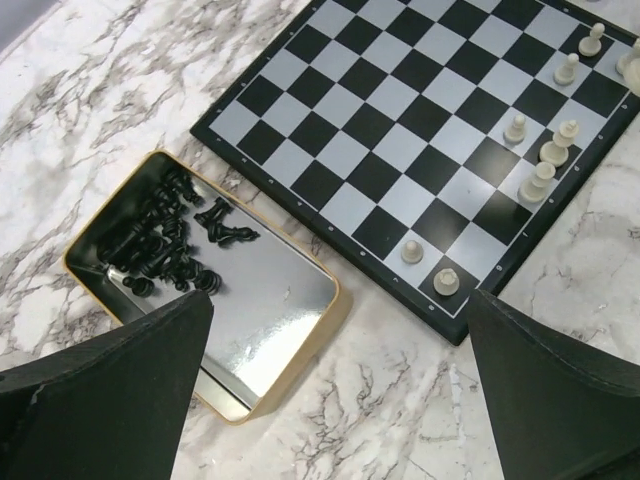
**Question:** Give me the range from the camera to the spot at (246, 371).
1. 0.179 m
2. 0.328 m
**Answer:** 2.

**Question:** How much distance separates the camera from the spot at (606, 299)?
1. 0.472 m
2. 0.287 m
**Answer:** 2.

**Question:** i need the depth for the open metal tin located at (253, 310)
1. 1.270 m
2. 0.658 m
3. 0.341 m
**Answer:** 3.

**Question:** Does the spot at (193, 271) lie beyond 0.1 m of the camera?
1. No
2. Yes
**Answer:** 2.

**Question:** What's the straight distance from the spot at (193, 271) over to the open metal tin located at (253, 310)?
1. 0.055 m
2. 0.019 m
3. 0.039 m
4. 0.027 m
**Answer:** 1.

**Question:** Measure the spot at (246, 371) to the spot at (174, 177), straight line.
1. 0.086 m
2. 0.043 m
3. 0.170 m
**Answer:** 3.

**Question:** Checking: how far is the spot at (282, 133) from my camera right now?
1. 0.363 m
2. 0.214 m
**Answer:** 1.

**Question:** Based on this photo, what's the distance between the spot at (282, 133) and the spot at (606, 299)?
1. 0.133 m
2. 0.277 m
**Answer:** 2.

